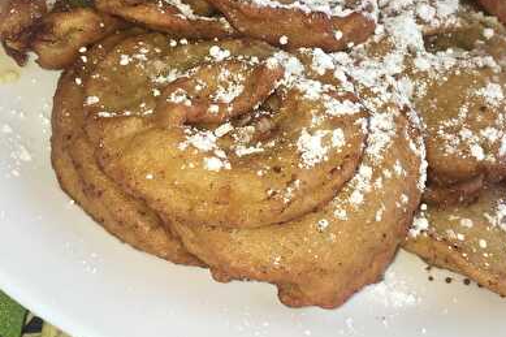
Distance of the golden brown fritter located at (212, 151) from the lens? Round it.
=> 33 cm.
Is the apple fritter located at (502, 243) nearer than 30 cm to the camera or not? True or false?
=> False.
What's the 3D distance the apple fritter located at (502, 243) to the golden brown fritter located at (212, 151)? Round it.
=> 10 cm.
